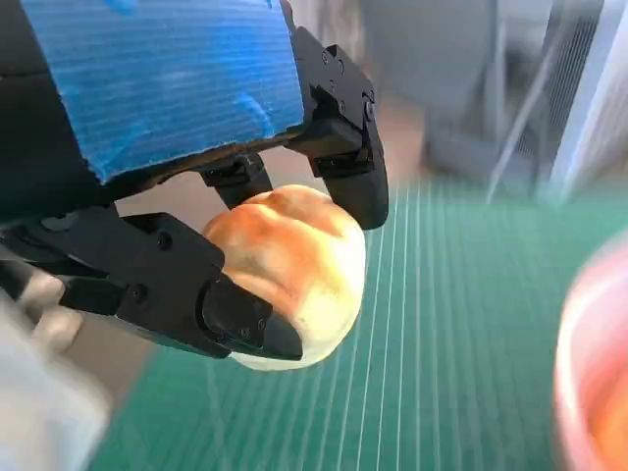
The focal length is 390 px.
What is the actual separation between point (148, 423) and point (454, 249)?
0.838ft

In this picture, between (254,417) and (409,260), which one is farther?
(409,260)

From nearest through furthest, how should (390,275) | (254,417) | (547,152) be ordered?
(254,417) → (390,275) → (547,152)

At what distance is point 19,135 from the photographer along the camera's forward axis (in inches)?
1.93

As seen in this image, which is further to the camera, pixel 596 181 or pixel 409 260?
pixel 596 181

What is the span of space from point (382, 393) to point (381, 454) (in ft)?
0.11

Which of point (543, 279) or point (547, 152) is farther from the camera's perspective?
point (547, 152)

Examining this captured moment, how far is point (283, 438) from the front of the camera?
0.21 m

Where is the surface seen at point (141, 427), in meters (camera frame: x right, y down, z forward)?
(-0.100, 0.110, 0.222)

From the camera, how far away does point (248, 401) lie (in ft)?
0.75

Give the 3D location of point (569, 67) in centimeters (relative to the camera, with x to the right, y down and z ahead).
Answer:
(64.2, -42.7, 95.1)

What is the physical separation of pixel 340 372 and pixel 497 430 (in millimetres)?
91

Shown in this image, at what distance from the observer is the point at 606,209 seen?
342mm

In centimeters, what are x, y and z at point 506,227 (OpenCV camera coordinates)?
(17.1, -1.0, 33.7)

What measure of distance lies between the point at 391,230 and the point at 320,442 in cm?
19.6

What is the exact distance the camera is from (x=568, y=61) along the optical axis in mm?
948

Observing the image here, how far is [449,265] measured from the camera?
0.31 metres

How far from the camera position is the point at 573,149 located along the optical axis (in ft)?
3.32

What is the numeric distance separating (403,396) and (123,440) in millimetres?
163

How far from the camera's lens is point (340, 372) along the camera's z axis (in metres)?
0.24

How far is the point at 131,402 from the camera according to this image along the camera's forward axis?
235 millimetres

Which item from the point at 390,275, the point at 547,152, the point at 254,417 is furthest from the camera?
the point at 547,152
